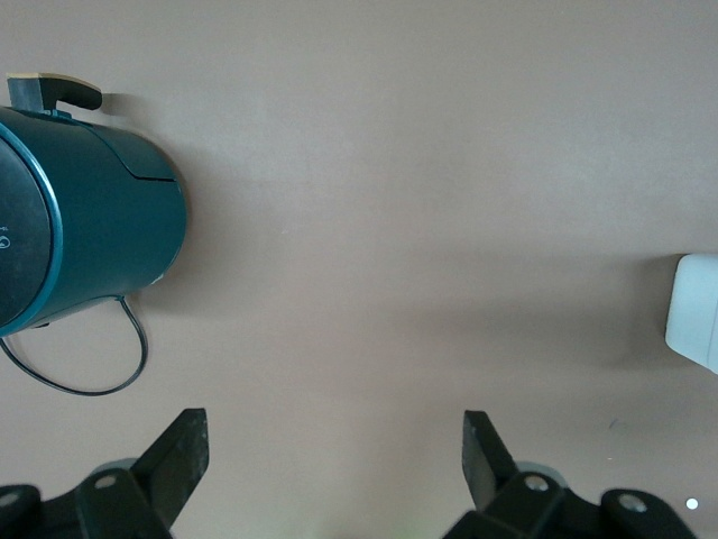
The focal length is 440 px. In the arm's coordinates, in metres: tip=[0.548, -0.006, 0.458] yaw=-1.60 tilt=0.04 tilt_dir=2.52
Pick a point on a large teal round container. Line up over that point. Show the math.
Large teal round container: pixel (93, 213)
Where the gripper would land: (363, 277)
Error right in the image ≈ -0.253 m
Error up in the image ≈ 0.093 m
Image right, in the arm's axes = (cos(yaw), sin(yaw)) = (cos(-1.60), sin(-1.60)) = (-0.029, -1.000)
Image up, in the arm's axes = (-sin(yaw), cos(yaw)) = (1.000, -0.029)
Move = error right × image right + error up × image up = -0.253 × (-0.029, -1.000) + 0.093 × (1.000, -0.029) = (0.100, 0.250) m
Target = tip + move = (0.548, -0.006) + (0.100, 0.250) = (0.648, 0.244) m
Length of the move = √(0.100² + 0.250²) = 0.269 m
Lined up already (within 0.02 m)? 0.269 ≥ 0.02, so no
